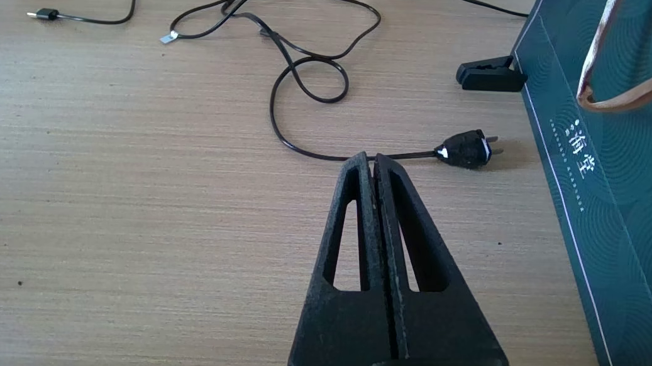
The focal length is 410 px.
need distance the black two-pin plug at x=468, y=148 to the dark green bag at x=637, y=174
Approximately 13.3 centimetres.

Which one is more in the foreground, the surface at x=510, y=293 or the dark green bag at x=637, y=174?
Should be the dark green bag at x=637, y=174.

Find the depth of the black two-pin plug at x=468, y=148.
Around 36.3 centimetres.

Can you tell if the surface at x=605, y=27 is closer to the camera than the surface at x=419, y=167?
yes

